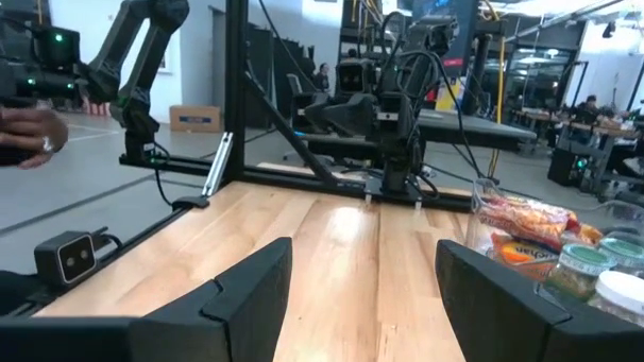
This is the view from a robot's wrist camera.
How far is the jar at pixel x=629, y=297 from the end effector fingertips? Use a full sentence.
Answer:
The distance from the fingertips to the jar at pixel x=629, y=297 is 256 mm.
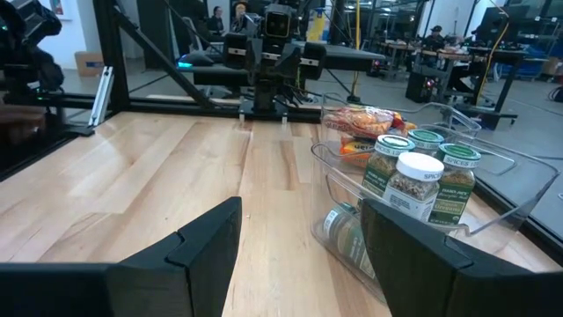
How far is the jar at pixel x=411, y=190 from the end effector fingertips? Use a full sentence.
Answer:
The distance from the fingertips to the jar at pixel x=411, y=190 is 198 mm.
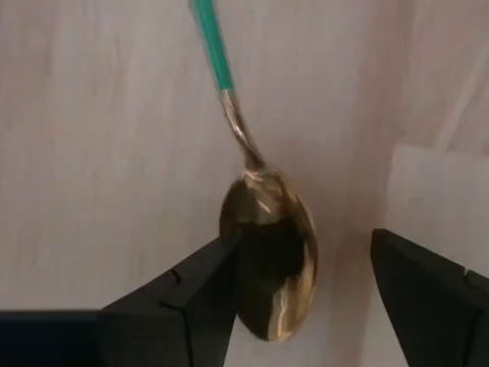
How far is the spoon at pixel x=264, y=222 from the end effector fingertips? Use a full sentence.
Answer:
The distance from the fingertips to the spoon at pixel x=264, y=222 is 18 mm.
